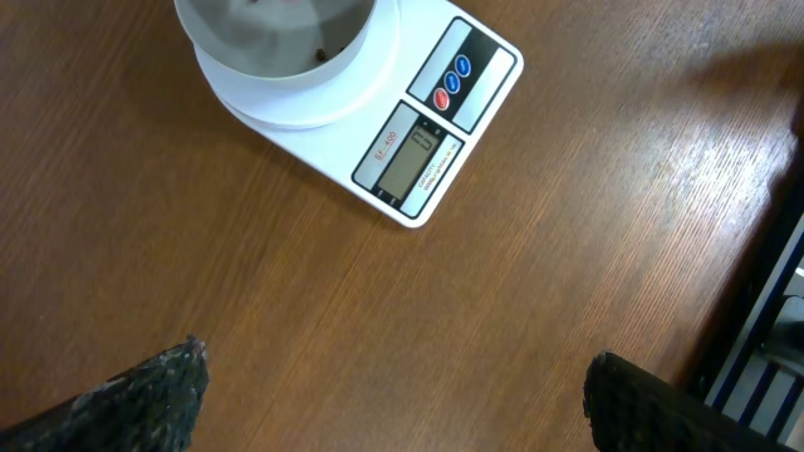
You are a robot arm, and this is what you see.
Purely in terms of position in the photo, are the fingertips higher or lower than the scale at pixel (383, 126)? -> lower
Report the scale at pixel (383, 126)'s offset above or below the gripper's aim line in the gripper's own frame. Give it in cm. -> 0.9cm up
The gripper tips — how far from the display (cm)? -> approximately 21.6cm
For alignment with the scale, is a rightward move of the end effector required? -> no
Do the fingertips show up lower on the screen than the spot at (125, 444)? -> no
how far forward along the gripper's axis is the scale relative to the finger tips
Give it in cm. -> approximately 22.0cm
